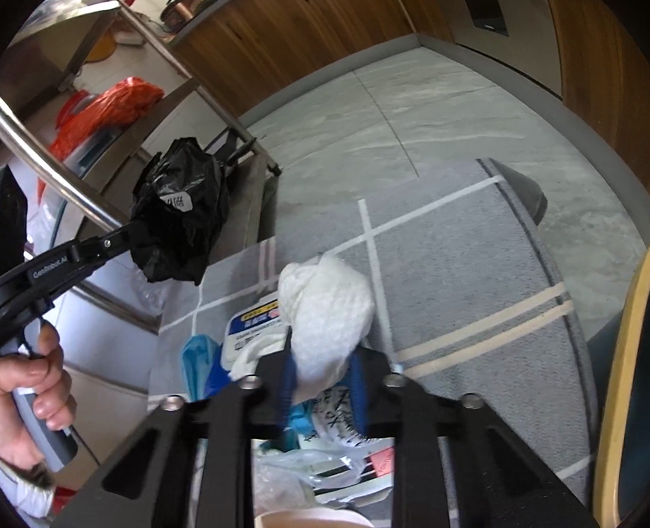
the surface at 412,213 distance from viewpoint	227 millimeters
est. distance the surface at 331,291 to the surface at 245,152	573 millimeters
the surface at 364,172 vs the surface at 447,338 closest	the surface at 447,338
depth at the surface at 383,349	182 millimeters
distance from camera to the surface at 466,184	209 millimeters
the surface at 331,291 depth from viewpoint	123 millimeters
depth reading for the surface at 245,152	577 millimeters
